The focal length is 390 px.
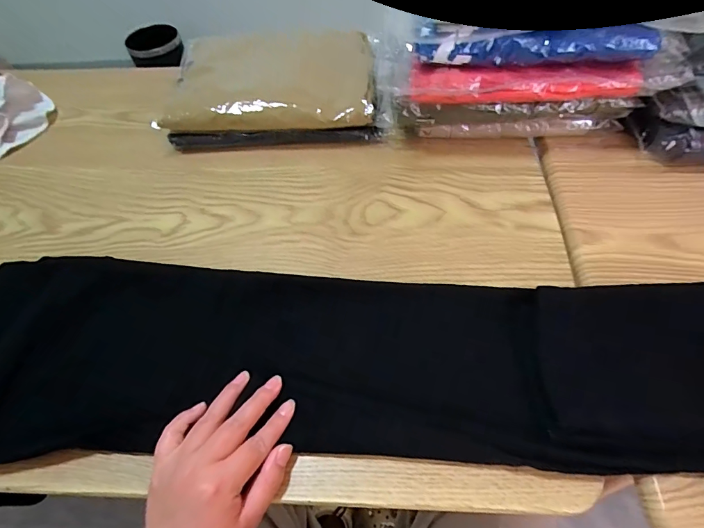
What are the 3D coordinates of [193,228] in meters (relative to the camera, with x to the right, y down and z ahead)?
(-0.181, -0.040, 0.443)

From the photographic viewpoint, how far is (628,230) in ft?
1.324

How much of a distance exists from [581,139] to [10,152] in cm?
75.6

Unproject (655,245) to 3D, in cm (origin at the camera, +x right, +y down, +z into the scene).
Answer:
(30.6, -1.9, 39.2)

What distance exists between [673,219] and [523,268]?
0.172 metres

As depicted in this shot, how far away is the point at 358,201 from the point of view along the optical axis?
44.9 centimetres

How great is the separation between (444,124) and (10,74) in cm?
61.2

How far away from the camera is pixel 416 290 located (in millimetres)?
371

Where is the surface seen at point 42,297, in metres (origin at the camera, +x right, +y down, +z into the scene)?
(-0.291, 0.032, 0.365)

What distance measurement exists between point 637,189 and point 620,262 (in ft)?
0.350

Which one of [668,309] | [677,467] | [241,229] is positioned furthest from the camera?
[241,229]

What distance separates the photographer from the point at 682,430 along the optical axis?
0.964 feet

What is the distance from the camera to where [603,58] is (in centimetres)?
38.8

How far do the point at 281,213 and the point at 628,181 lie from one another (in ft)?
1.295

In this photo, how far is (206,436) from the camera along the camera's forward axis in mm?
293

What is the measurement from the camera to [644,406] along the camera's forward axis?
30.5cm

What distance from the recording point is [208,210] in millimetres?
457

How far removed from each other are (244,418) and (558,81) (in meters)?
0.440

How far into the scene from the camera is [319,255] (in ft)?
1.346

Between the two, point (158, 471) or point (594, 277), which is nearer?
point (158, 471)

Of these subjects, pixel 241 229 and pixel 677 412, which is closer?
pixel 677 412

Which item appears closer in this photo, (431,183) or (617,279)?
(617,279)

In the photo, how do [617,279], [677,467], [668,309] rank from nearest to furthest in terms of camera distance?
1. [677,467]
2. [668,309]
3. [617,279]
